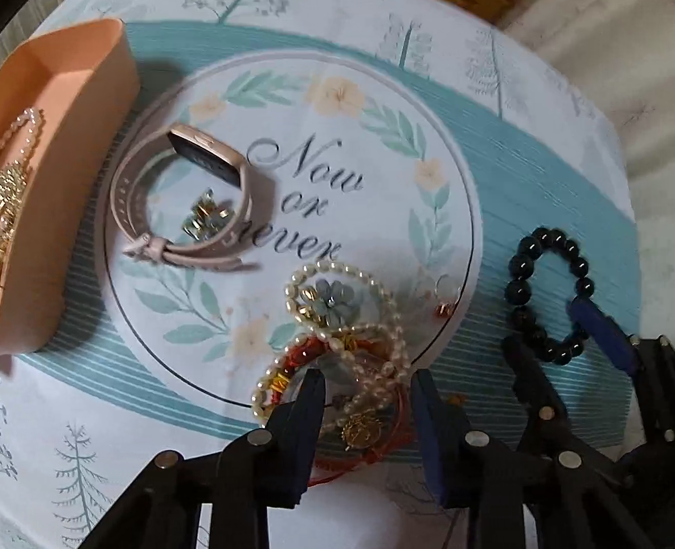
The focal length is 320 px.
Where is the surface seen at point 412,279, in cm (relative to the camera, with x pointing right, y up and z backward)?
(3.6, -0.2, -15.0)

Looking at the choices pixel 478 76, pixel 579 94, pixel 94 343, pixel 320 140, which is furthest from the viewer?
pixel 579 94

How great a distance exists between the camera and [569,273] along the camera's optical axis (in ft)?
0.588

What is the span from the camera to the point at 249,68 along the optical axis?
14.9 cm

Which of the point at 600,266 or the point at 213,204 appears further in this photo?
the point at 600,266

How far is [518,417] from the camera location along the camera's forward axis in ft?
0.503

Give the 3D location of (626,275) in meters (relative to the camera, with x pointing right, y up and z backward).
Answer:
(0.270, 0.006, -0.203)

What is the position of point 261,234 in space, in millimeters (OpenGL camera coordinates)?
(-34, 18, -137)

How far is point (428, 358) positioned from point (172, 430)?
127 mm

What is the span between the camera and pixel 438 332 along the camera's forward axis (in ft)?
0.489

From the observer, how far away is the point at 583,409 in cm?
16.8

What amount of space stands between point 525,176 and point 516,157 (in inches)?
0.58

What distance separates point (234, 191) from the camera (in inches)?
5.41

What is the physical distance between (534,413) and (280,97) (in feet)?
0.671

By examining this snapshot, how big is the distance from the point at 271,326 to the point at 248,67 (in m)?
0.145

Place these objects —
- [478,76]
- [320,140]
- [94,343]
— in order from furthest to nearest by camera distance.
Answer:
[478,76], [320,140], [94,343]

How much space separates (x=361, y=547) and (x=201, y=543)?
8.6 cm

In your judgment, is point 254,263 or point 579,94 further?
point 579,94

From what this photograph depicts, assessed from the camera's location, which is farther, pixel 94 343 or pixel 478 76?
pixel 478 76

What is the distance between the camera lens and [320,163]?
0.149 meters

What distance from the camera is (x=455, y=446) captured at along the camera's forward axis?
0.228ft

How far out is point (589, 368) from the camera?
0.572 ft

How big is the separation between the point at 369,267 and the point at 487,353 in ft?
0.266
